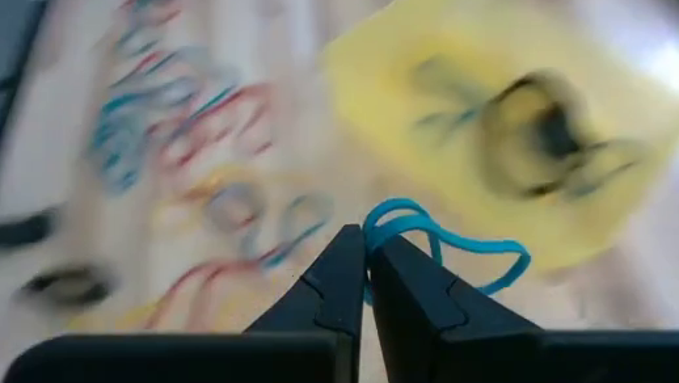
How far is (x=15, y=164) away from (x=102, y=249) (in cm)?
12.7

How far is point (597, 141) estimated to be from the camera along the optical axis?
15.16 inches

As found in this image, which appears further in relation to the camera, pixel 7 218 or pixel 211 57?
pixel 211 57

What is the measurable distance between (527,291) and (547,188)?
8.9 centimetres

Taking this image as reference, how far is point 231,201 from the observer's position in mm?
352

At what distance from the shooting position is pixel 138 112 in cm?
39.7

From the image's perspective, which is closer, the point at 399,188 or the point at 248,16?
the point at 399,188

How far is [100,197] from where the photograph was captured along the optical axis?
352mm

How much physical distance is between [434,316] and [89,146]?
0.397 metres

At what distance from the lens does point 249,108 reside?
40.1cm

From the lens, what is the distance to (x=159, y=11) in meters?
0.470

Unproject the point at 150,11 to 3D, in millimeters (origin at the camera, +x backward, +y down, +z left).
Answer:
(-470, -204, 214)

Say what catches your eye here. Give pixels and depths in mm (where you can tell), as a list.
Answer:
- blue band [442, 249]
- bin [507, 125]: 391 mm

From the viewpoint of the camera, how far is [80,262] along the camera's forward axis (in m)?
0.324

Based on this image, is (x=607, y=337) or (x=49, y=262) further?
(x=49, y=262)

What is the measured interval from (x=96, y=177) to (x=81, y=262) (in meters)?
0.077

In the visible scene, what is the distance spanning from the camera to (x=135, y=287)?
12.40 inches

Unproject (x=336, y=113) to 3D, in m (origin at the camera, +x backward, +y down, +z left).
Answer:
(-0.399, -0.073, 0.003)
